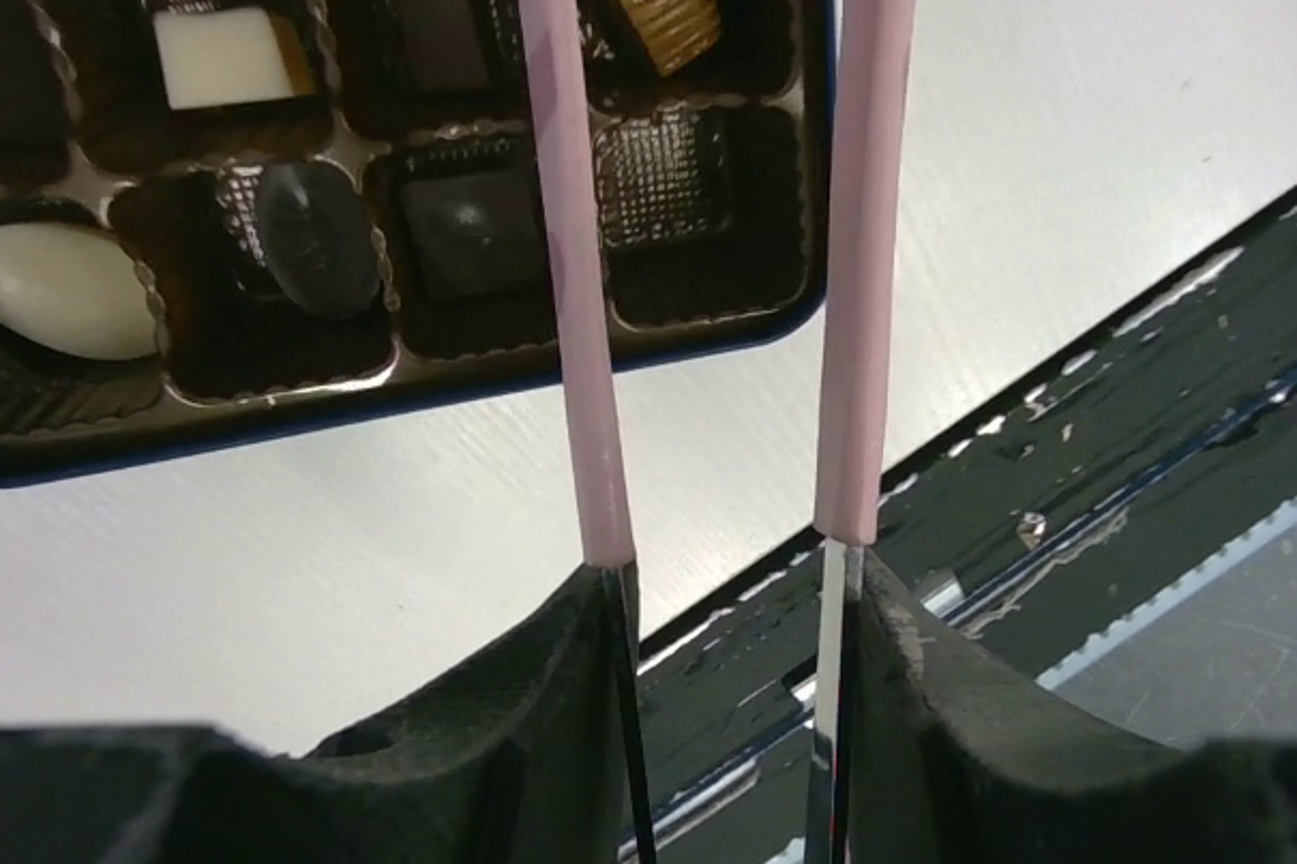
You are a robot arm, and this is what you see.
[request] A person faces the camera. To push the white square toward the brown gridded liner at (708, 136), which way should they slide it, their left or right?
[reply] Left.
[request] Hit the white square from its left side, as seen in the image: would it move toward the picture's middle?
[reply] Yes.
